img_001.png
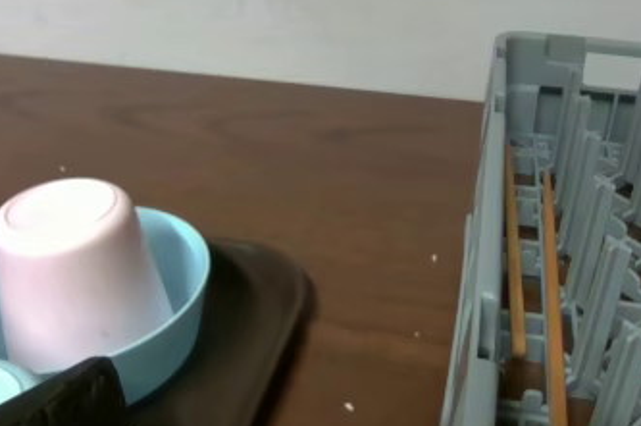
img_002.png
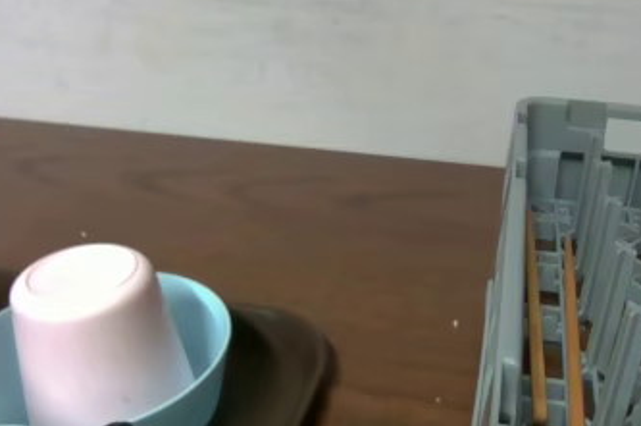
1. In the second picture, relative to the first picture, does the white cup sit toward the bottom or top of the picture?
bottom
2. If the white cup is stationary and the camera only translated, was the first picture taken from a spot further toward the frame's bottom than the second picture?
yes
